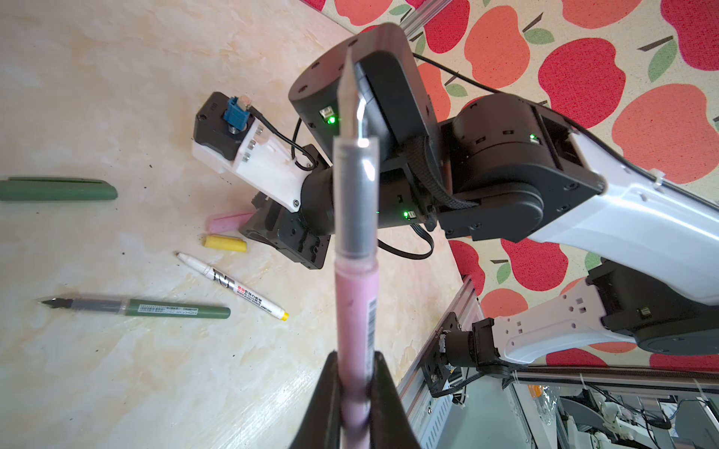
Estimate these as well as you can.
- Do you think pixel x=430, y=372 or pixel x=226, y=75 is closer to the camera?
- Pixel x=226, y=75.
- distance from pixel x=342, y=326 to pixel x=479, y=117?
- Around 0.161 m, point to point.
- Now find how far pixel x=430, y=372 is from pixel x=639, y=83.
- About 0.695 m, straight-line.
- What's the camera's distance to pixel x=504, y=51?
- That's 0.647 m.
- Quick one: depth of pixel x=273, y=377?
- 0.270 m.
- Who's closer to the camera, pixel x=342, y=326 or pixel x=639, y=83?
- Pixel x=342, y=326 is nearer.
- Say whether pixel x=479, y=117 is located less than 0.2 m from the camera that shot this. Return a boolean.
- true
